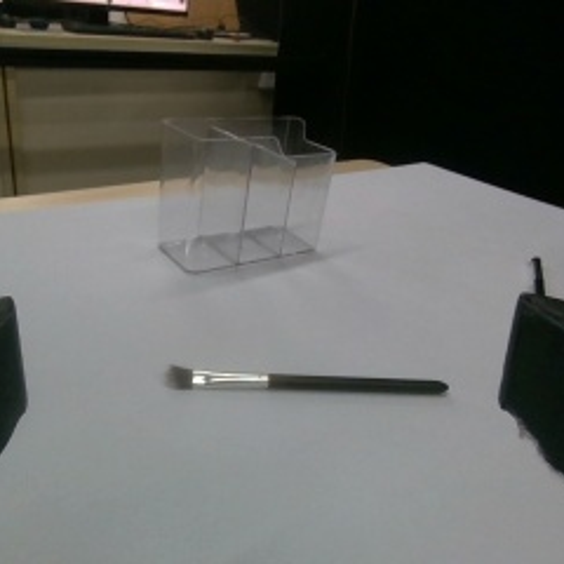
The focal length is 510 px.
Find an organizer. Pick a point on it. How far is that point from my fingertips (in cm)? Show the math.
Where the fingertips would meet: at (255, 316), depth: about 11.4 cm
Organizer: at (247, 172), depth: about 35.9 cm
Forward = object depth - fingertip depth = 35.9 - 11.4 = 24.5 cm
Right of the fingertips: about 1.5 cm
Down from the fingertips: about -8.5 cm
Distance = sqrt(forward^2 + right^2 + down^2) = sqrt(24.5^2 + 1.5^2 + (-8.5)^2) = 26.0 cm
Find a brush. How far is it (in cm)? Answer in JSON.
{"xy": [184, 379], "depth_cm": 27.7}
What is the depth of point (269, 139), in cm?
41.9
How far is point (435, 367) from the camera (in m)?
0.306
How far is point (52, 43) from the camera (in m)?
1.081
